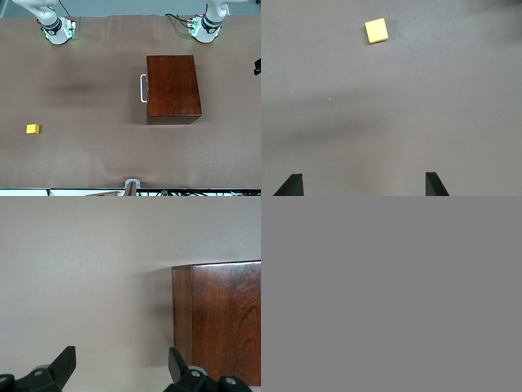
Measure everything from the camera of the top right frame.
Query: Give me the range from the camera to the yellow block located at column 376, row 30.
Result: About 0.52m from the camera.
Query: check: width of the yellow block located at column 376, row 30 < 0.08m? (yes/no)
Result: yes
